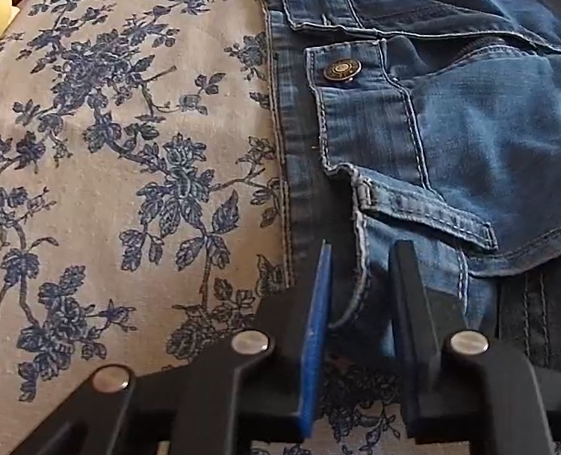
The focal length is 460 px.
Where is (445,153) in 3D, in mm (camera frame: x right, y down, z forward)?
(70, -31, 186)

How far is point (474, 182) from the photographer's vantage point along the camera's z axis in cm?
18.0

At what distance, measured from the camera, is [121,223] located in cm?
17.9

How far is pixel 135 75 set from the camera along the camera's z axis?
23.6 cm

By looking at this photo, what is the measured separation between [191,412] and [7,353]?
0.386 feet

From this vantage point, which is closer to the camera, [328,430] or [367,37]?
[328,430]

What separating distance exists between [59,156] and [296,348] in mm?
168

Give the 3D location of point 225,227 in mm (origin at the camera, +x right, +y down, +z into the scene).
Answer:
(-21, 0, 180)

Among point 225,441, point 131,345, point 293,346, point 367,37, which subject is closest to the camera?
point 225,441

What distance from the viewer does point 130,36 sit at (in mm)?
259

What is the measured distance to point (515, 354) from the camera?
71 millimetres

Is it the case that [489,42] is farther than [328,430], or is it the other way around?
[489,42]

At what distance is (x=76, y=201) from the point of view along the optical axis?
0.607 feet

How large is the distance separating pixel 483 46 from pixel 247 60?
5.35 inches

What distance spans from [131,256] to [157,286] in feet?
0.056

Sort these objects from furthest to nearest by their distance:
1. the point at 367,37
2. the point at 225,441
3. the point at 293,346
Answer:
the point at 367,37, the point at 293,346, the point at 225,441

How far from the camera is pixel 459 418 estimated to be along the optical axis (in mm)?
66

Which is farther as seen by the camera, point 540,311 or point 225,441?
point 540,311

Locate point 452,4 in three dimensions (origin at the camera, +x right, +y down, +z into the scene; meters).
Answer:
(0.108, -0.142, 0.255)

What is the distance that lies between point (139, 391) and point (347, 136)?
0.470ft

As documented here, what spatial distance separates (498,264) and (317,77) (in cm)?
13.4

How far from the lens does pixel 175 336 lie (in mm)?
153

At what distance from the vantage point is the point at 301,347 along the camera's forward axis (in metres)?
0.082
